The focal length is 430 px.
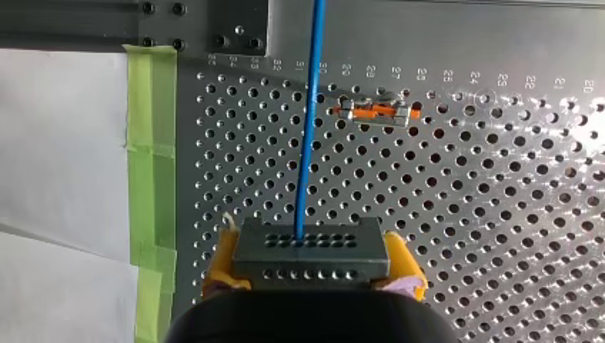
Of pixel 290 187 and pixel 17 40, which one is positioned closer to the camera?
pixel 290 187

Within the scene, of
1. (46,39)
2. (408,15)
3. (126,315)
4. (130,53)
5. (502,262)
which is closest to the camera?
(408,15)

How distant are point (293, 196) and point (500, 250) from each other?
0.591 feet

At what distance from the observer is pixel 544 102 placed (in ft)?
1.07

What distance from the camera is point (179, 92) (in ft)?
1.29

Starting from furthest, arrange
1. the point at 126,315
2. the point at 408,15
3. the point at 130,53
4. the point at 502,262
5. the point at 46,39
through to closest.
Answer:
1. the point at 126,315
2. the point at 46,39
3. the point at 130,53
4. the point at 502,262
5. the point at 408,15

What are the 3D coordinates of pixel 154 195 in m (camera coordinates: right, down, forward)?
(-0.146, 0.011, 0.421)

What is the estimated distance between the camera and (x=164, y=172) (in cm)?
41.4

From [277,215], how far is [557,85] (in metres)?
0.25

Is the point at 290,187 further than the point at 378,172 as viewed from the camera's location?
Yes

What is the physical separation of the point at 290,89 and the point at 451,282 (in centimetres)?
21.6

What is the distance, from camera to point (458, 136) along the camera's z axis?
0.34 m

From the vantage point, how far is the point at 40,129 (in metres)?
0.44

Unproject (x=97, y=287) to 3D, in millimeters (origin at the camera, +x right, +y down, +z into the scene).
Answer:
(-222, 112, 465)

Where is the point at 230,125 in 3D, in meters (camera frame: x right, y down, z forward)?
(-0.067, -0.053, 0.388)

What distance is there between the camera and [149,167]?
0.42 m

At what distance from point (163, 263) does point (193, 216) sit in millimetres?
63

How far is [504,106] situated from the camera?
1.093ft

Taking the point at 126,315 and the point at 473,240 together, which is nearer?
the point at 473,240

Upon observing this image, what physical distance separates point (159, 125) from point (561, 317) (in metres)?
0.39

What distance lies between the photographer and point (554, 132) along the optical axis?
32.9 centimetres

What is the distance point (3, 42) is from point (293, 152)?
0.32 meters

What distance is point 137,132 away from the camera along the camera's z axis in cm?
41.2
